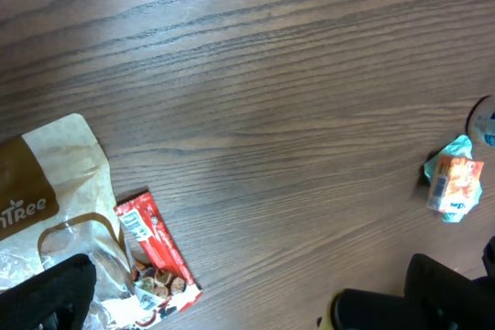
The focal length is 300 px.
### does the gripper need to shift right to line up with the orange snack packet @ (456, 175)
yes

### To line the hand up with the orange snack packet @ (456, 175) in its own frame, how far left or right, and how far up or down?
27.8 cm to the right and 10.8 cm down

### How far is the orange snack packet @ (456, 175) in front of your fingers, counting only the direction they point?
27.0 cm

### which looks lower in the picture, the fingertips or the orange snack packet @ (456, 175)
the fingertips

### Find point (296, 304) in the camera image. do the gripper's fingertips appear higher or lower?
higher

